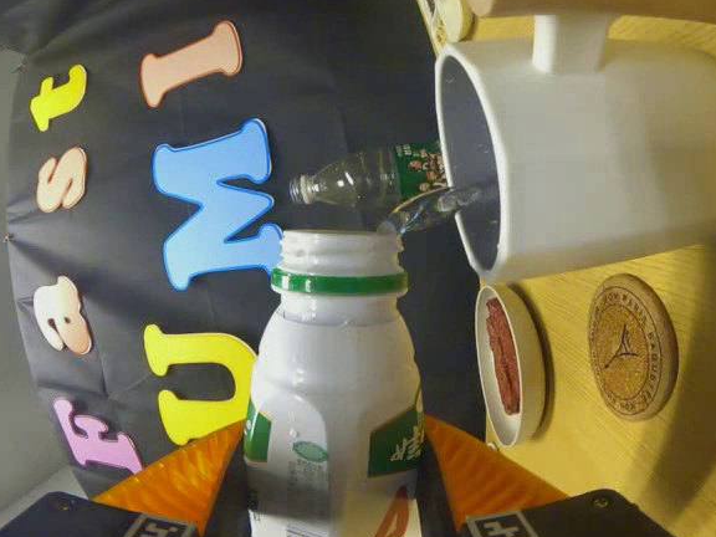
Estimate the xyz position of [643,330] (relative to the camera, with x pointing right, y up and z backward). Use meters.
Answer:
(0.130, -0.033, -0.151)

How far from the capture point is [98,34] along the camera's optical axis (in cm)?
72.2

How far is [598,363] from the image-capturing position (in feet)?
0.67

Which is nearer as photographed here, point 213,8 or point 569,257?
point 569,257

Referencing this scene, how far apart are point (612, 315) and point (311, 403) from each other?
0.561 feet

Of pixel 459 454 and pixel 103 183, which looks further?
pixel 103 183

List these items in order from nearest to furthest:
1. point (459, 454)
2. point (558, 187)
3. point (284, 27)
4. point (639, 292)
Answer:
point (558, 187), point (459, 454), point (639, 292), point (284, 27)

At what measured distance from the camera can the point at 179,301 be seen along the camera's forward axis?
0.77 metres

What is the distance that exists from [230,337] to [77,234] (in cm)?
48.1

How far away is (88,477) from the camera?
0.89m

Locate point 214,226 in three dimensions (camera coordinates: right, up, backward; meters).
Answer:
(-0.275, 0.091, -0.744)

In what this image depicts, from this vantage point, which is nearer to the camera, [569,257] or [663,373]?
[569,257]

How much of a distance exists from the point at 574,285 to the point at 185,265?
2.329 feet

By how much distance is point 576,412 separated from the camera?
0.24m

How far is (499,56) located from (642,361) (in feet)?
0.54

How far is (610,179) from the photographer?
0.08m

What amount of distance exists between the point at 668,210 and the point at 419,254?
616mm

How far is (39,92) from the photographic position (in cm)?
78.8

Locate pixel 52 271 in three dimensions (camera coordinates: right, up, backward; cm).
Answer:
(-76.6, -1.5, -82.0)

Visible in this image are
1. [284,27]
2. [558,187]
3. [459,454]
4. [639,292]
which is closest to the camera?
[558,187]

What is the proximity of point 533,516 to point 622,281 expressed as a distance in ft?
0.49

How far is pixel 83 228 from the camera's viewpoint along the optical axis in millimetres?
791

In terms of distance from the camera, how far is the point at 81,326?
81.6 cm
